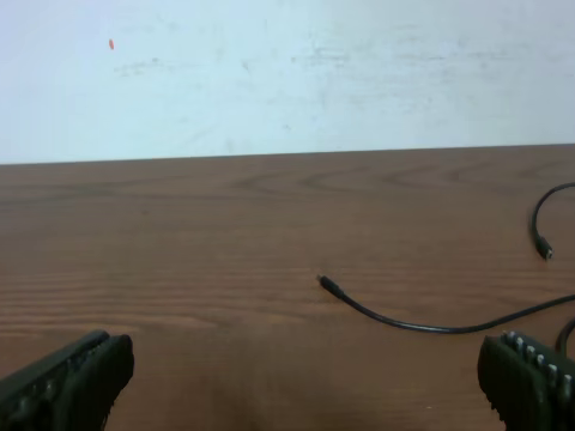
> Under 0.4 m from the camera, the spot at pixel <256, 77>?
no
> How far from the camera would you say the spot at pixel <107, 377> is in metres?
approximately 0.093 m
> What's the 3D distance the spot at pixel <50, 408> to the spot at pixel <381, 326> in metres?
approximately 0.270 m
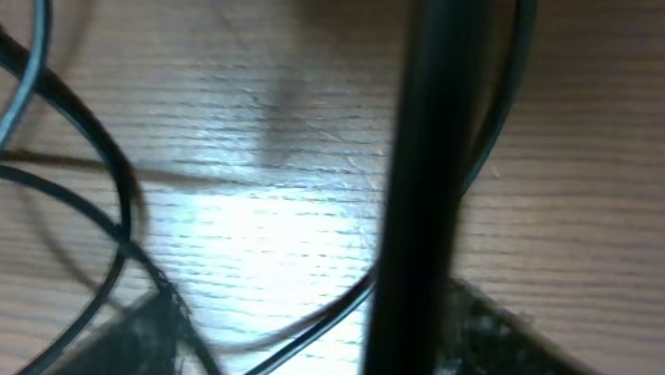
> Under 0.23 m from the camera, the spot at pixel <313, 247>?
yes
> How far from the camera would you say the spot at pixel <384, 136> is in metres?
approximately 0.130 m
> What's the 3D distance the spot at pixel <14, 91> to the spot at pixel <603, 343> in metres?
approximately 0.217 m
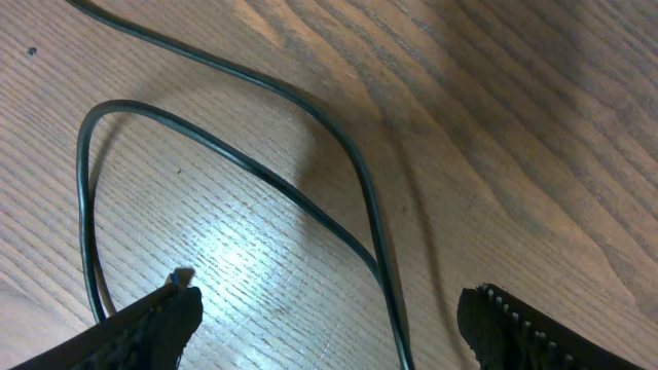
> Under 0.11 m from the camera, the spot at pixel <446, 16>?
no
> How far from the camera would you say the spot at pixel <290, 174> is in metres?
approximately 0.166 m
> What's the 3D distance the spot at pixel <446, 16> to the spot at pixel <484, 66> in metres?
approximately 0.030 m
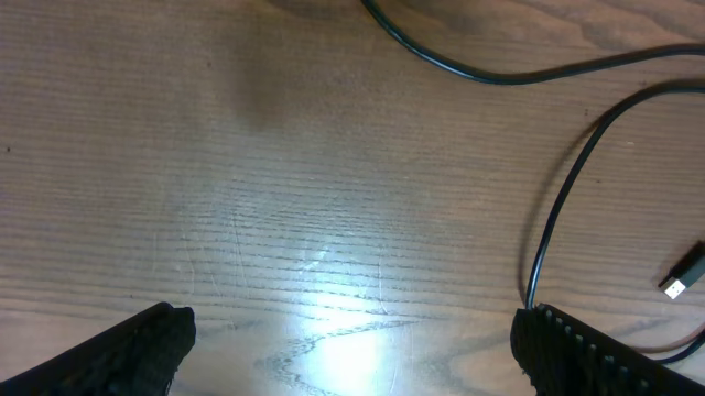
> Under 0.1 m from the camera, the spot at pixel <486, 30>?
no
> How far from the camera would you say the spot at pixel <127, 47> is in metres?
approximately 0.179 m
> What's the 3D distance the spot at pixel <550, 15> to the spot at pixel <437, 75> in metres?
approximately 0.071 m
